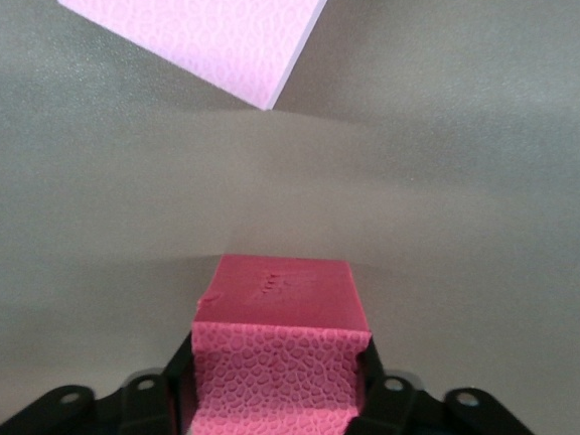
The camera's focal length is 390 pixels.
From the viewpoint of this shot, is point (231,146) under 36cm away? Yes
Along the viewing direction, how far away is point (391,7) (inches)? 6.1in
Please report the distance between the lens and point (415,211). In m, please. 0.179m
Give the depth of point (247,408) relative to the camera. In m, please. 0.139m
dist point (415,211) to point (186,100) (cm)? 11.3cm
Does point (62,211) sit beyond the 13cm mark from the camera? Yes
